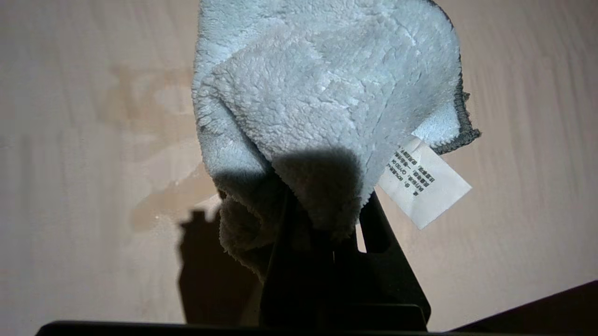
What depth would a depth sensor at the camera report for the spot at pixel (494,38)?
Around 271 millimetres

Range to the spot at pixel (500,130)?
Around 263 millimetres

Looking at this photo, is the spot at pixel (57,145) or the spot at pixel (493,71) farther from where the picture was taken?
The spot at pixel (493,71)

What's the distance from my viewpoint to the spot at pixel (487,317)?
Around 241 millimetres

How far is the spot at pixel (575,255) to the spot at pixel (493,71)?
Around 178 millimetres

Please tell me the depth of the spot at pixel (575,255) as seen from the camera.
Around 266 millimetres

